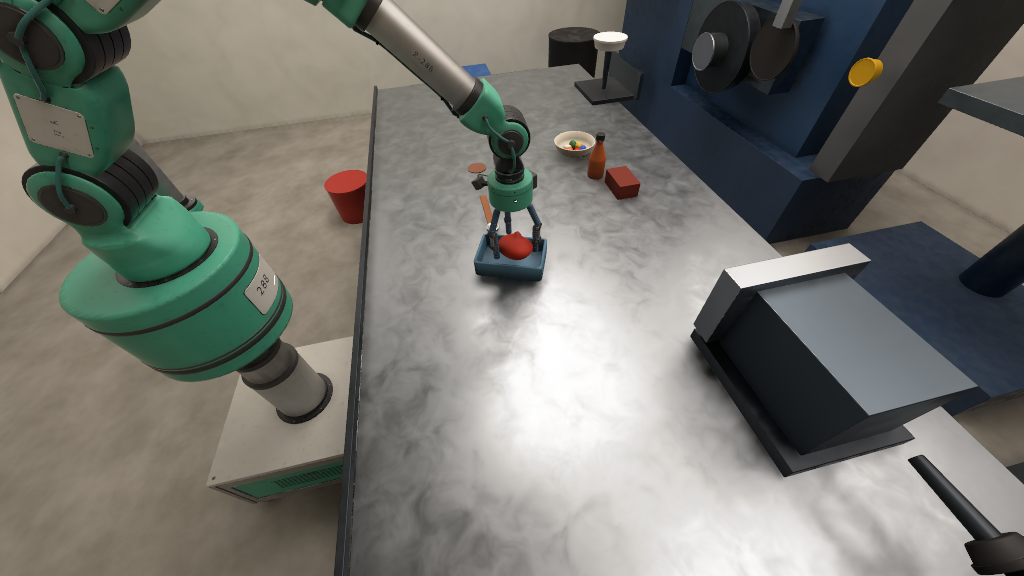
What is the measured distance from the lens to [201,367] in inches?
33.40

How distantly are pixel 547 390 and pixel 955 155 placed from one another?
3400 mm

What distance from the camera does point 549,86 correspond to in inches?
71.82

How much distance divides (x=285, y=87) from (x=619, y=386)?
4161mm

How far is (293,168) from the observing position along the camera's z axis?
10.124 ft

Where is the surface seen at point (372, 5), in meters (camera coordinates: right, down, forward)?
(-0.200, -0.405, 0.521)

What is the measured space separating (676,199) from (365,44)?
3476 mm

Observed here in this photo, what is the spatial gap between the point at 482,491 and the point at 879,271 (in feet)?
7.378

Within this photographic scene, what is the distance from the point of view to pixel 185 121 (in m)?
3.465

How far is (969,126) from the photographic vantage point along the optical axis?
7.432 ft

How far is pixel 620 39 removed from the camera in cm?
153.9

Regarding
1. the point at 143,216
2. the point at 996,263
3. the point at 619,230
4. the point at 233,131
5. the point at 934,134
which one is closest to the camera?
the point at 143,216

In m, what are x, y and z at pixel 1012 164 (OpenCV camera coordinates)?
(2.927, -0.722, 2.124)

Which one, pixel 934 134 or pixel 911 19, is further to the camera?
pixel 934 134

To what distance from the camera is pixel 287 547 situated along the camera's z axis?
51.20 inches

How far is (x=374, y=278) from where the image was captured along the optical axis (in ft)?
3.228

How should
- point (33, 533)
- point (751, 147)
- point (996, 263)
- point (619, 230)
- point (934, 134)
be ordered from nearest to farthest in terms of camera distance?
point (619, 230), point (33, 533), point (996, 263), point (751, 147), point (934, 134)

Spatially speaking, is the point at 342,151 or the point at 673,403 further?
the point at 342,151

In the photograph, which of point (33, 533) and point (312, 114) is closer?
point (33, 533)

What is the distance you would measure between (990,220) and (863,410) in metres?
3.106

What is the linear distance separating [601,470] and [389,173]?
1.189 metres

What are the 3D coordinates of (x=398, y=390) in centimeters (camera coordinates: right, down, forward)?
(-23.8, 21.5, 76.2)

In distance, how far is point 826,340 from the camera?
1.867 ft
